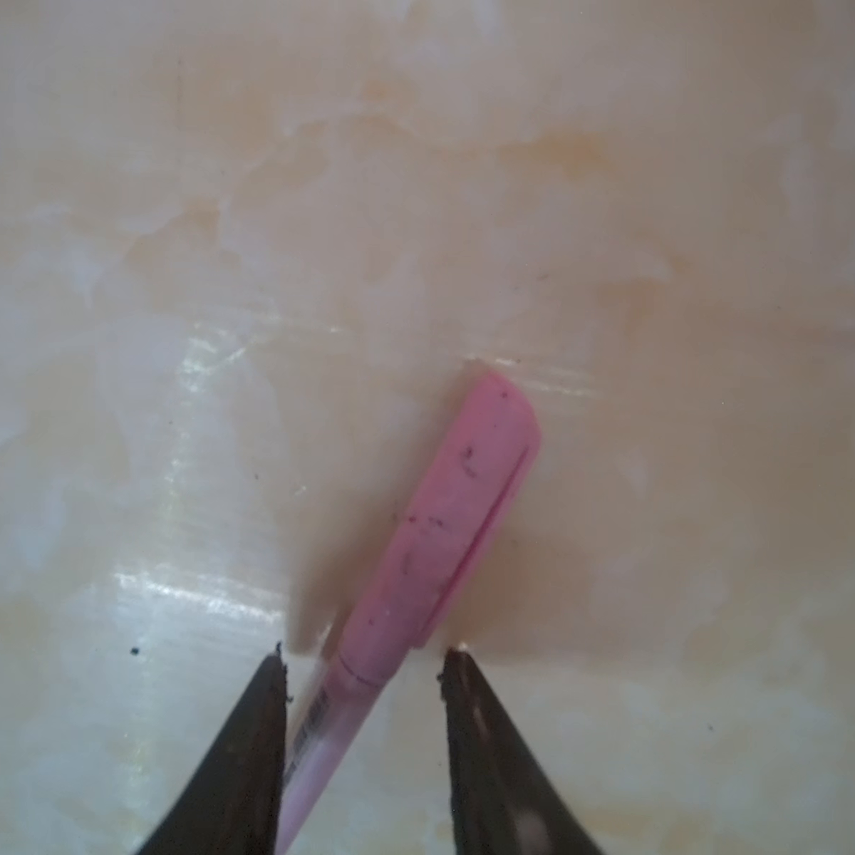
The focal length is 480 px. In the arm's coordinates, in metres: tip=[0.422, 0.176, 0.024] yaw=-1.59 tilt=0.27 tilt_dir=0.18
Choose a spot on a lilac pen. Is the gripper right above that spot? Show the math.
Lilac pen: at (340, 739)
Where the gripper would land: (359, 671)
Offset right in the image ≈ -0.004 m
Offset up in the image ≈ -0.017 m
Image right, in the arm's axes = (cos(yaw), sin(yaw)) = (cos(-1.59), sin(-1.59)) = (-0.019, -1.000)
Image up, in the arm's axes = (-sin(yaw), cos(yaw)) = (1.000, -0.019)
Move = offset right × image right + offset up × image up = -0.004 × (-0.019, -1.000) + (-0.017) × (1.000, -0.019) = (-0.017, 0.004) m
Target = tip + move = (0.422, 0.176) + (-0.017, 0.004) = (0.405, 0.180) m
Distance to move = √((-0.017)² + 0.004²) = 0.017 m
Lined up (within 0.02 m)? 0.017 < 0.02, so yes
